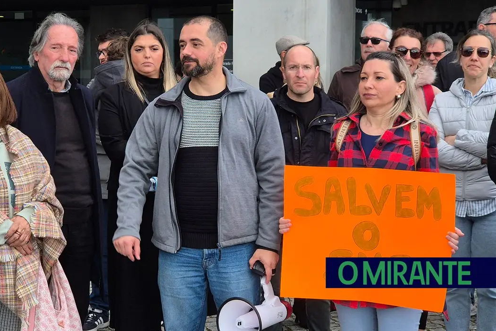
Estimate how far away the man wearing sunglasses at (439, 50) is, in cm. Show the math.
Opposite edges: (449, 36), (425, 60)
Actual span ≈ 34.9 cm
Span in the image = √((449 − 425)² + (60 − 36)²) = 34 px
Focal length ≈ 710 px
Depth = focal length × actual span / span in the image = 710 × 34.9 / 34 = 728.8 cm
